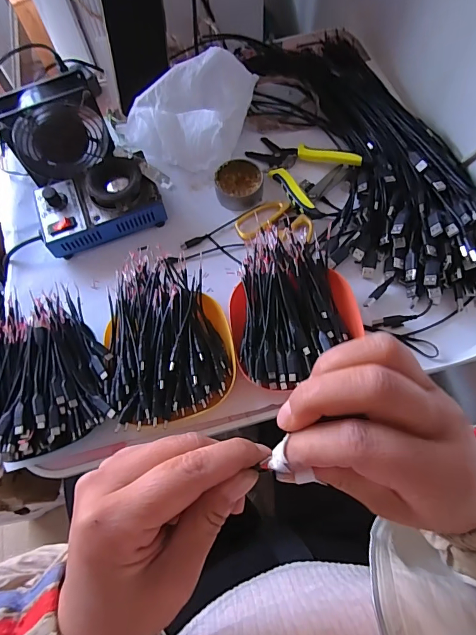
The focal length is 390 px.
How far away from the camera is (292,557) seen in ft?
1.265

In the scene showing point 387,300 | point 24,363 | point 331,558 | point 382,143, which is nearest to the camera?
point 331,558

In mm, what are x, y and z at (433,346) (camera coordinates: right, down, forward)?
(213, 32, 430)

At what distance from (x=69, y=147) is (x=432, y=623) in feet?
1.943

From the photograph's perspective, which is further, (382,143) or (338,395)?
(382,143)

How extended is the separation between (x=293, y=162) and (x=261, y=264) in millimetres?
192

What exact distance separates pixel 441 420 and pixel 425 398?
1.1cm

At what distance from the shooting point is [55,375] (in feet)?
1.318

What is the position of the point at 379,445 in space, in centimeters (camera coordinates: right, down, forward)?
(5.6, 5.0, 15.5)

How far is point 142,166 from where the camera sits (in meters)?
0.496

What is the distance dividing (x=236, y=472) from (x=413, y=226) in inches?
15.35

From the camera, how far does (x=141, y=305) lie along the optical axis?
421mm

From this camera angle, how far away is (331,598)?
0.268 metres

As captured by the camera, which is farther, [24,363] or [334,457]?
[24,363]

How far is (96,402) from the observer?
1.262 ft

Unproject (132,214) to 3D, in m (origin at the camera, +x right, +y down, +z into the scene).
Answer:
(-0.130, -0.127, 0.488)

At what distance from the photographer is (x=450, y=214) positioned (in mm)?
451

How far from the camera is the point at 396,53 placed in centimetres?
56.9

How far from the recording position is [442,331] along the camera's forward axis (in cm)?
43.9

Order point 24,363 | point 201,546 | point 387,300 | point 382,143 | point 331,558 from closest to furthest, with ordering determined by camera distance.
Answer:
point 201,546, point 331,558, point 24,363, point 387,300, point 382,143

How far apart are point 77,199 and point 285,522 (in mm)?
461

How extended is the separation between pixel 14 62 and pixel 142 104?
1.035m

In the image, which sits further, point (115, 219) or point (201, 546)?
point (115, 219)
